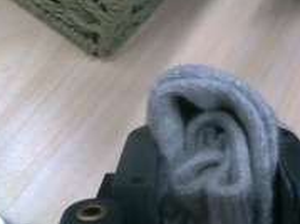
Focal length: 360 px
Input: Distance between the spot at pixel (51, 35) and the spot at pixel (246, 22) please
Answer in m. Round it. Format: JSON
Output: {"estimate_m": 0.12}
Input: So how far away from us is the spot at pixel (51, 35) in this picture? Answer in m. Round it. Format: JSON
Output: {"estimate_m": 0.19}
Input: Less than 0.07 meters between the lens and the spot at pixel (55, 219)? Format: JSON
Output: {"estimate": false}
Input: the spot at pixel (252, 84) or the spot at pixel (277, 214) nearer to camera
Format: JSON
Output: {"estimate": "spot at pixel (277, 214)"}
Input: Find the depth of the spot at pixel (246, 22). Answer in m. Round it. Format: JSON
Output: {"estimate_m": 0.24}
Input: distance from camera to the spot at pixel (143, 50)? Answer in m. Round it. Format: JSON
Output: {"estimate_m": 0.20}
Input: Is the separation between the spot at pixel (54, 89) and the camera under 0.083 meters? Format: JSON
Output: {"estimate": false}
